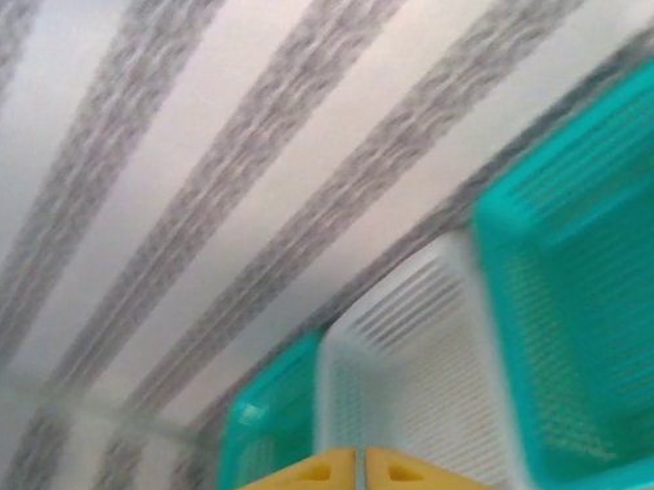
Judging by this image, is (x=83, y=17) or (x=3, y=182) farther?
(x=3, y=182)

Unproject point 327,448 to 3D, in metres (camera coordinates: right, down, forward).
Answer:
(0.001, 0.245, 0.609)

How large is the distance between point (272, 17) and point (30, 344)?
0.681 m

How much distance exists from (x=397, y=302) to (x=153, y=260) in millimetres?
347

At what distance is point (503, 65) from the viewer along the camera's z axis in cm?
54.4

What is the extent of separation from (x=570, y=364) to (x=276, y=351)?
51.4 cm

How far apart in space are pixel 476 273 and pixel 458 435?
192 mm

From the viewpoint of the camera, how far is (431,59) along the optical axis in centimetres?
54.4

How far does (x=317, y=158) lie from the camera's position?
0.626 meters

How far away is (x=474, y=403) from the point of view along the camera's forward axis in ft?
1.903

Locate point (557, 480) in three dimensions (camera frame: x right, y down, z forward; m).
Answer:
(0.168, 0.172, 0.359)

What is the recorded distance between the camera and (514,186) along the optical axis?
571mm

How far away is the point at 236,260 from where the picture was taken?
739 millimetres

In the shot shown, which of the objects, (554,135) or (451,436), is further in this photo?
(451,436)

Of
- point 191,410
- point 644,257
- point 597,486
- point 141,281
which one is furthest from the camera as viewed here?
point 191,410

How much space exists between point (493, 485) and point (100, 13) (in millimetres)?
610

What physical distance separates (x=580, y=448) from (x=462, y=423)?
18.4cm

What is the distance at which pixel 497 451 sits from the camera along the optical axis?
0.522 metres

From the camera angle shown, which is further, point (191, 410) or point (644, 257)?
point (191, 410)

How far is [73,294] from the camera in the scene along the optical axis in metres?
0.789

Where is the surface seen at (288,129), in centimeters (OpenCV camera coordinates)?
(-4.4, -13.0, 60.2)

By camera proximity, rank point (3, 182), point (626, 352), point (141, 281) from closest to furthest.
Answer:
point (626, 352) < point (3, 182) < point (141, 281)

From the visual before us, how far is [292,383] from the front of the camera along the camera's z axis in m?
0.842
